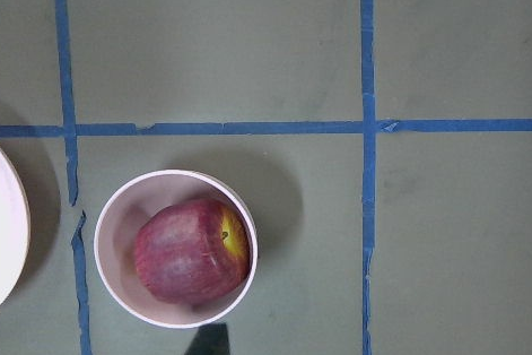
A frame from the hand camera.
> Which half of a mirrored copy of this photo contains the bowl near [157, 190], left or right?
right
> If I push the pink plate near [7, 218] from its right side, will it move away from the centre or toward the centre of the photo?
away from the centre
